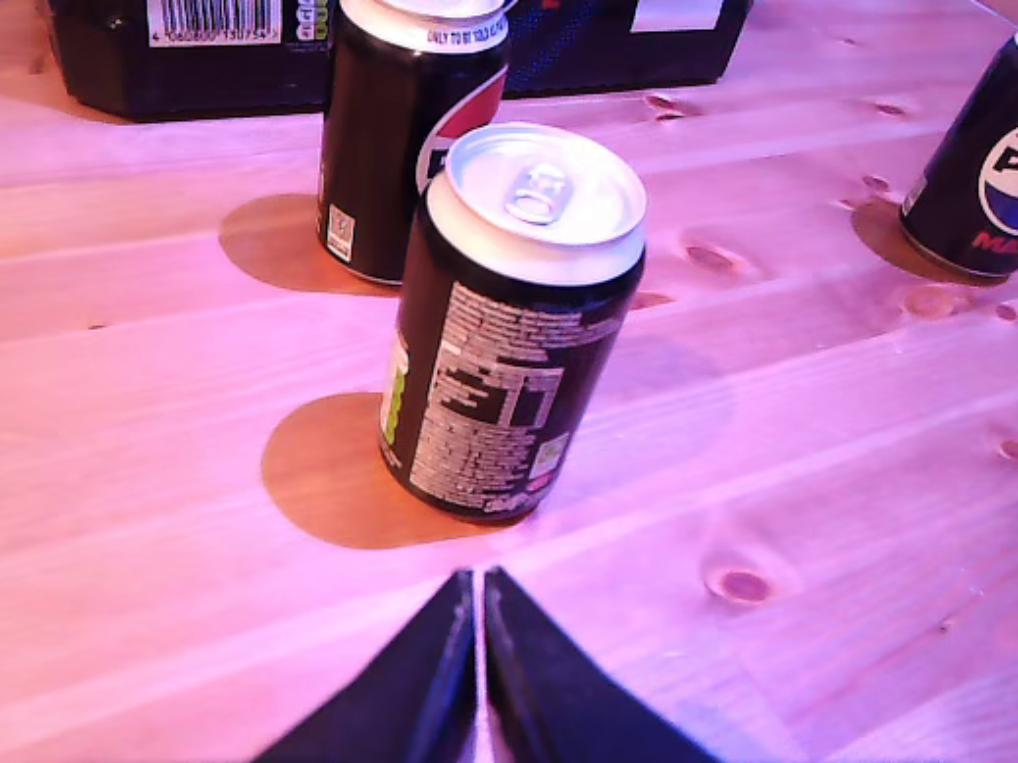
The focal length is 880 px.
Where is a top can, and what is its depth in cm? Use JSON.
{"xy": [534, 201], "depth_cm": 20.1}
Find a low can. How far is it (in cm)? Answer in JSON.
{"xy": [987, 201], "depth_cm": 37.7}
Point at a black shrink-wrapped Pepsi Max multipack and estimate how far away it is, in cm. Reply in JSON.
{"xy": [175, 18], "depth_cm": 36.2}
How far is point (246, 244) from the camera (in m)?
0.346
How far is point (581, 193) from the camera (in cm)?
20.6
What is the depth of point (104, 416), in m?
0.283
